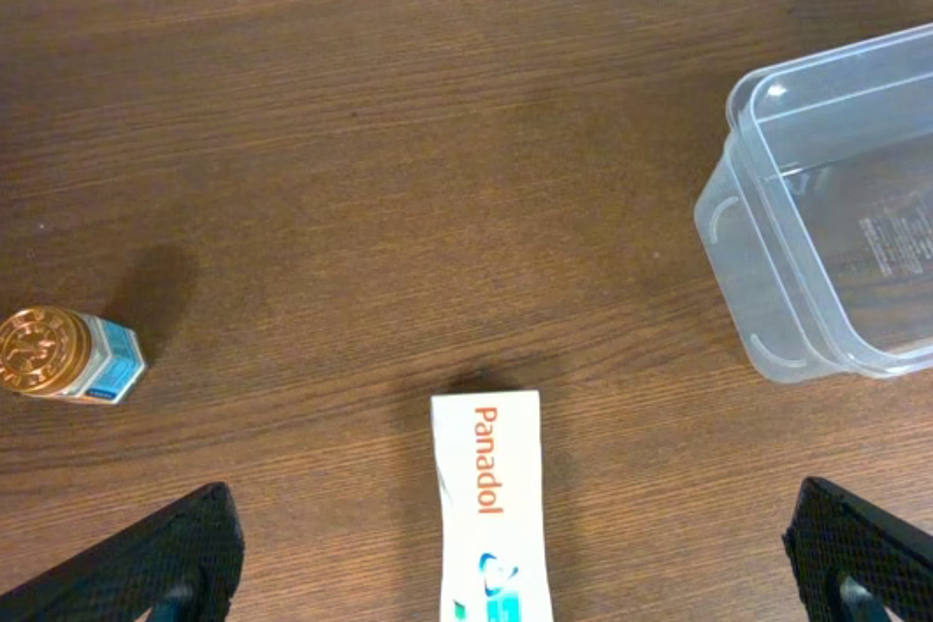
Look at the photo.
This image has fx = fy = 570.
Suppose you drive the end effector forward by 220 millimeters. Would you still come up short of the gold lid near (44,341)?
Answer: No.
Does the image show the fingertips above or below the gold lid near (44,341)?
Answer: Below.
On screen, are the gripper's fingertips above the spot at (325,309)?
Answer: No.
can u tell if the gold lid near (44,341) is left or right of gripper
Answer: Left.
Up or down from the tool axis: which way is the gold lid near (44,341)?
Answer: Down.
